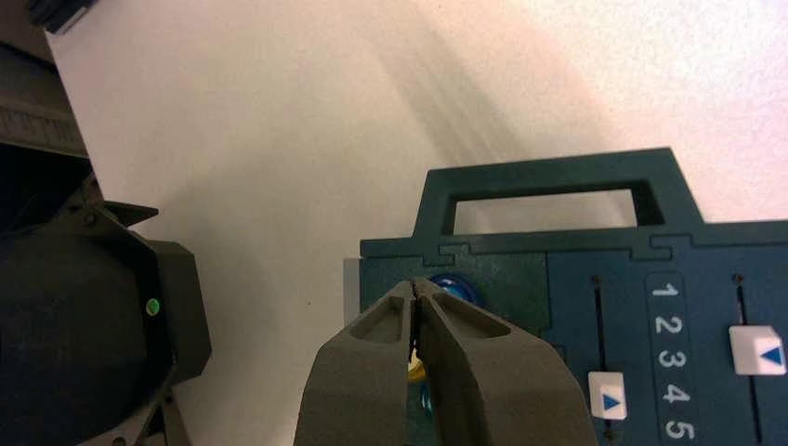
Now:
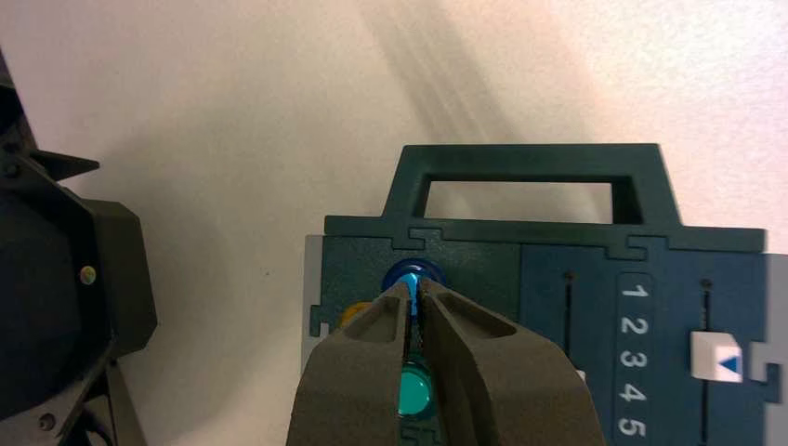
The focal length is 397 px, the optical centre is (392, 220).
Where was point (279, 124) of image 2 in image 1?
[313, 163]
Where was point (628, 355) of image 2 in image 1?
[666, 355]
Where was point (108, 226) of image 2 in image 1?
[169, 263]
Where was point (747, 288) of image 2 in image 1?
[782, 280]
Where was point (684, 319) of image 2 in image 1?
[719, 315]
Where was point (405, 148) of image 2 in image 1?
[429, 173]
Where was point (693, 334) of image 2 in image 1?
[731, 329]
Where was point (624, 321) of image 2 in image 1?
[658, 320]
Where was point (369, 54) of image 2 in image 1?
[391, 93]
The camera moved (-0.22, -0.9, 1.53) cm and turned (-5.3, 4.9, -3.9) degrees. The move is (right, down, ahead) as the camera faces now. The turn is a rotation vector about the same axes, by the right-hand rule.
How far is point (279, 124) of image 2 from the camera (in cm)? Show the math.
Same point in image 1: (313, 163)
Lens distortion: small
With the camera's turn undone = (313, 163) rotated by (5.3, -4.9, 3.9) degrees = (281, 117)
Parallax in y = 117 − 124 = -7 px, too small to triangulate
Estimated depth ≈ 31.2 cm
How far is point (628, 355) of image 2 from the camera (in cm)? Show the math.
Same point in image 1: (666, 355)
Lens distortion: small
With the camera's turn undone = (666, 355) rotated by (5.3, -4.9, 3.9) degrees = (604, 325)
Parallax in y = 325 − 355 = -30 px
Pixels from centre = 325 − 220 = 105 px
Depth = (focal length × move down − pixels from centre × move ahead) / parallax = (397 × (-0.9) − 105 × 1.53) / (-30) = (-357.3 − 160.65) / (-30) = -517.95 / (-30) = 17.3 cm
